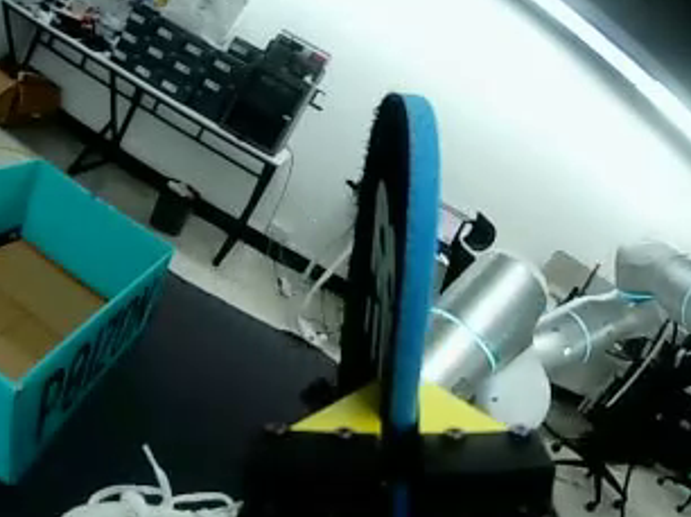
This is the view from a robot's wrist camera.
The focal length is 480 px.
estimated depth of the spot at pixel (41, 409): 38.0 centimeters.
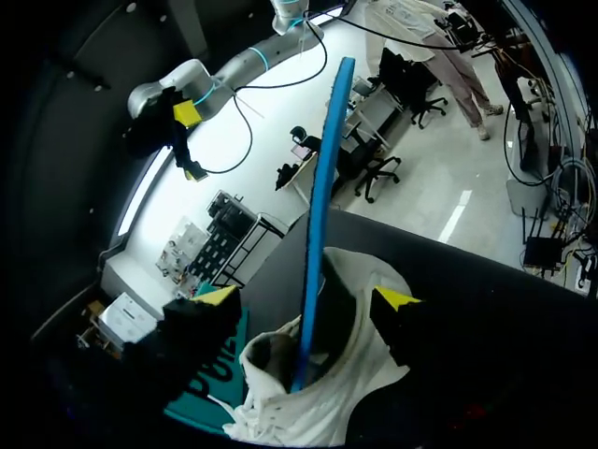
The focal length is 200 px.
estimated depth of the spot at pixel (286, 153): 291.8 centimeters.
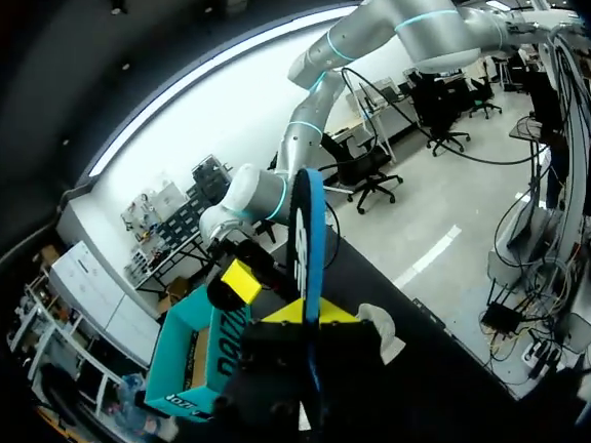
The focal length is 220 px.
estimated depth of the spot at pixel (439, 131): 223.9 centimeters.
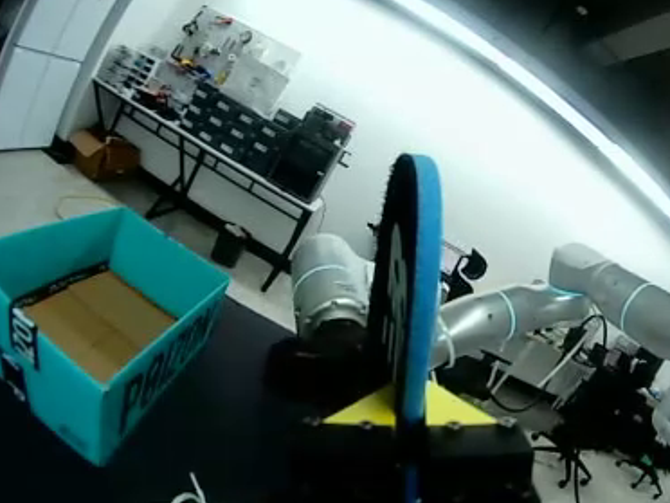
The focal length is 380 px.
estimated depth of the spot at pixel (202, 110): 274.9 centimeters.
